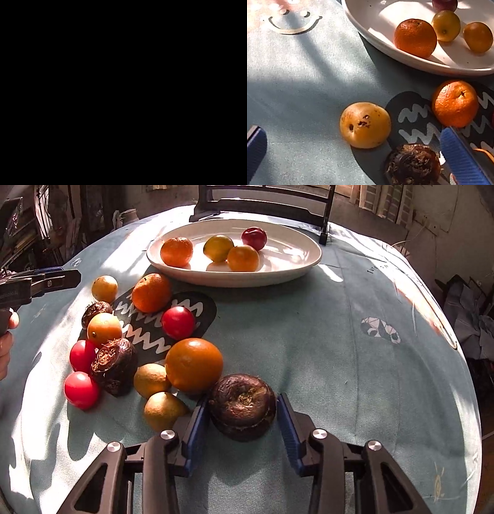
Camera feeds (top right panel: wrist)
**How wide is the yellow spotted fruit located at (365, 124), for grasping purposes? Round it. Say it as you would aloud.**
Four centimetres.

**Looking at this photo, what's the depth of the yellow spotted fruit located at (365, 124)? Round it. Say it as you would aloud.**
Fifteen centimetres.

